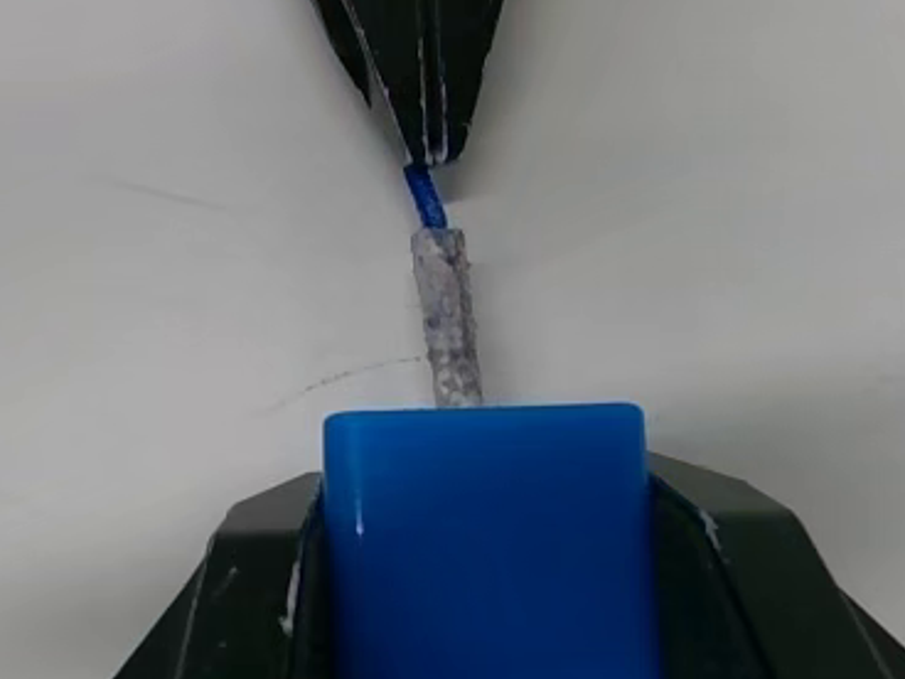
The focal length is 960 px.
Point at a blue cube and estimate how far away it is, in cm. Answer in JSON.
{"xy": [490, 552], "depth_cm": 8.1}
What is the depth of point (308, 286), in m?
0.110
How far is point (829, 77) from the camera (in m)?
0.116
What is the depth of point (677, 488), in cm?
8.2
